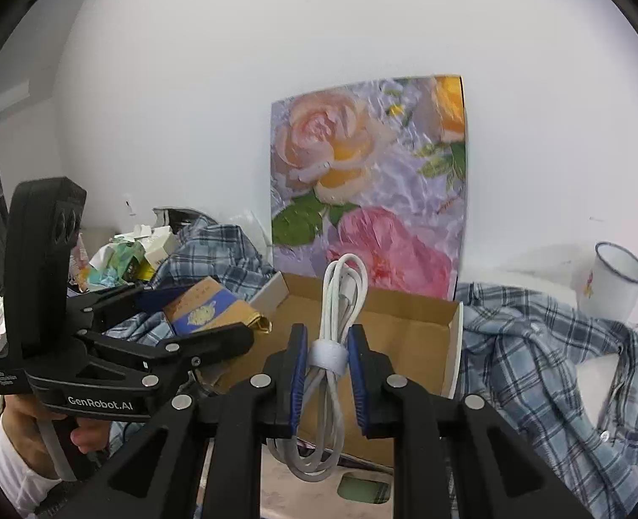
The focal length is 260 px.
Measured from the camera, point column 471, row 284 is 30.6 cm away.
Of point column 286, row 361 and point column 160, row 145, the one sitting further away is point column 160, row 145.
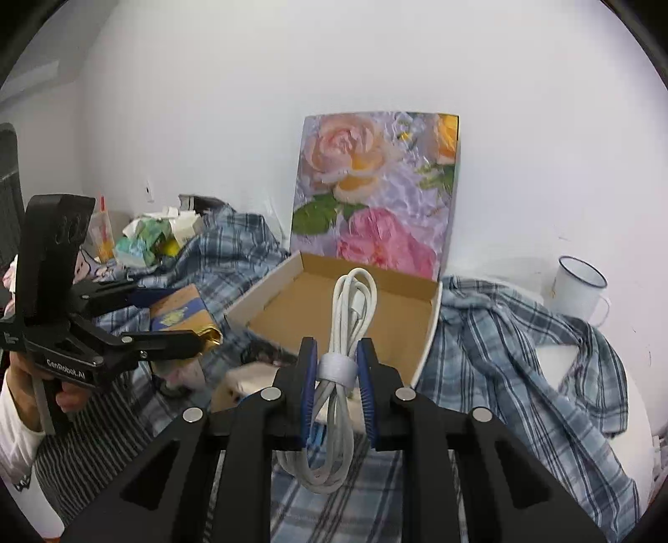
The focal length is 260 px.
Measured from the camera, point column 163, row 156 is 74.2 cm away.
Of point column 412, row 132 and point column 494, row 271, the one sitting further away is point column 494, row 271.
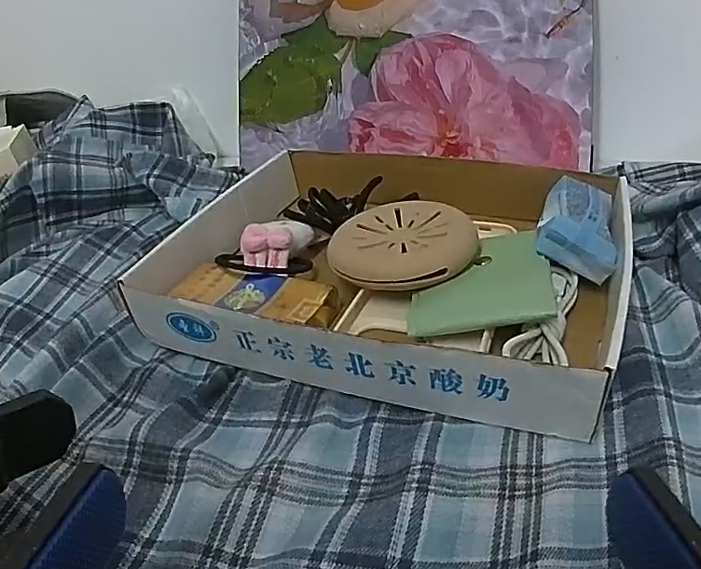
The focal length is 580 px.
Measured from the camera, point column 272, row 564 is 18.0 cm away.
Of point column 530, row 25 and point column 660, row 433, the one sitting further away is point column 530, row 25.
